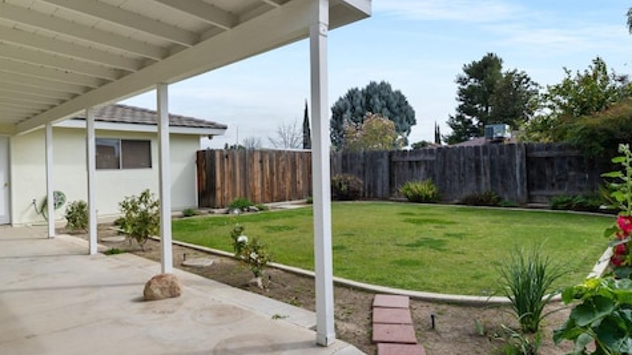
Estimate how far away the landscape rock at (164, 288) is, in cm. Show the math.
Opposite edges: (143, 288), (181, 288)
Actual size ≈ 39.4 cm
Size in pixels = 181 − 143 = 38 px
Focal length ≈ 420 px
Depth = focal length × actual size ÷ size in pixels = 420 × 39.4 ÷ 38 = 435.5 cm
